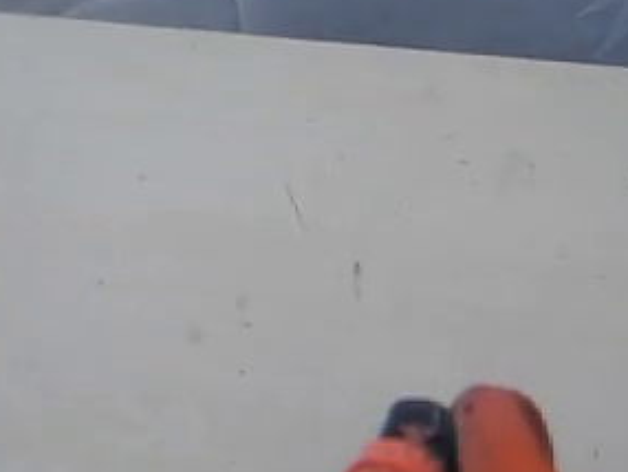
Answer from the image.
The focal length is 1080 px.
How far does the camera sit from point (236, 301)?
53.6 cm

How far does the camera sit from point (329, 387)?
49.8 cm

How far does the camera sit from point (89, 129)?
62.3 cm

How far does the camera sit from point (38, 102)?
64.1 cm

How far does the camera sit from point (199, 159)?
60.3 cm

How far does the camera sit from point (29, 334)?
53.0 cm

